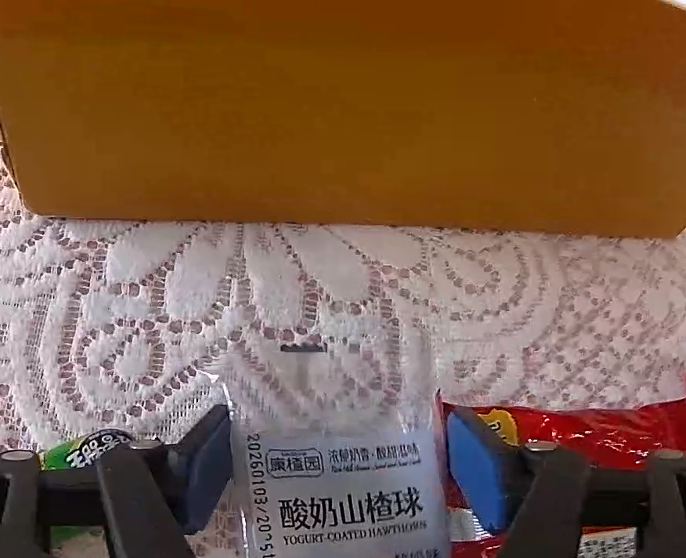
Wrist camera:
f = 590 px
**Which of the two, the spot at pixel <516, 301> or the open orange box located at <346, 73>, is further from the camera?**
spot at pixel <516, 301>

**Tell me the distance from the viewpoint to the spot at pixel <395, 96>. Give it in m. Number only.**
0.16

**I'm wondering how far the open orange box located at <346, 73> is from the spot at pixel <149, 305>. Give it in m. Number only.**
0.09

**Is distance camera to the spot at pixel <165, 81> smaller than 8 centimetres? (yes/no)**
no

